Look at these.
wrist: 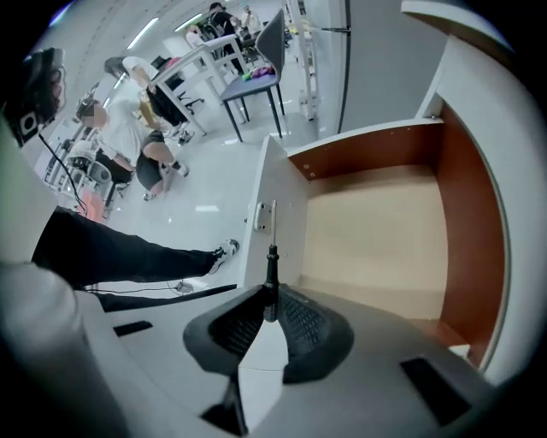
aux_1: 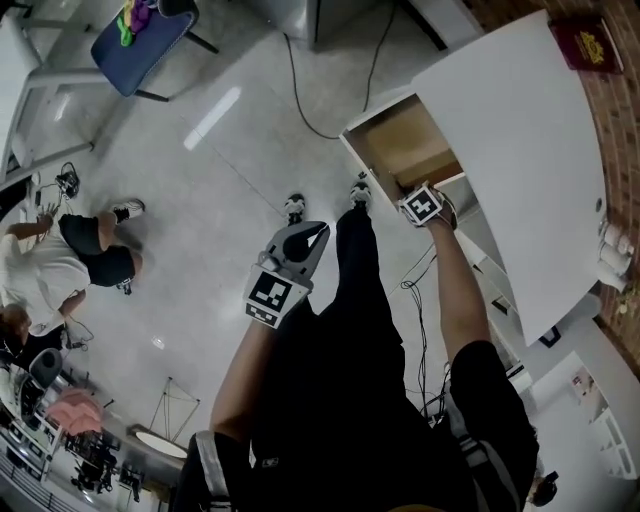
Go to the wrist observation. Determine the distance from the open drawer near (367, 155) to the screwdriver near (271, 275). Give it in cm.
24.9 cm

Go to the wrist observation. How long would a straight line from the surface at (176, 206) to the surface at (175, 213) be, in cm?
6.6 cm

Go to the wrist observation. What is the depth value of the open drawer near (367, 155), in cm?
18.6 cm

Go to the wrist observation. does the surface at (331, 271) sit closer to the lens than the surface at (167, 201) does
yes

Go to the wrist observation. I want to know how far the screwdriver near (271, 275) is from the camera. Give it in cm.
10.7 cm

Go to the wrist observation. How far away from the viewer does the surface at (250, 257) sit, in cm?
16.4 cm

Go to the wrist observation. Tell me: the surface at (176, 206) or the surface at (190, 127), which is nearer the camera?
the surface at (176, 206)

